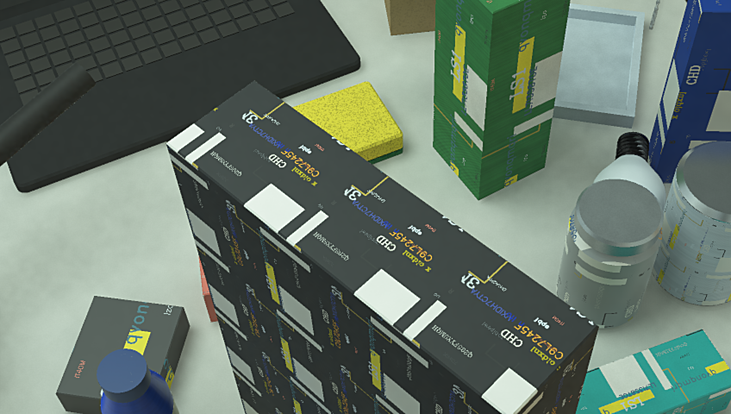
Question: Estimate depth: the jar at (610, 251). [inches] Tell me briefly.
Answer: 26.7 inches.

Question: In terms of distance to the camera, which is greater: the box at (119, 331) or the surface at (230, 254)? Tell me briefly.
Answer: Farther: the box at (119, 331)

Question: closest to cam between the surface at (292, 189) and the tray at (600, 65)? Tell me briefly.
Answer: the surface at (292, 189)

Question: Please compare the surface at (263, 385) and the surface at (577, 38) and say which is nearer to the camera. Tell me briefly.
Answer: That would be the surface at (263, 385).

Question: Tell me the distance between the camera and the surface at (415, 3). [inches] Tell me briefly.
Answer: It's roughly 36.6 inches from the lens.

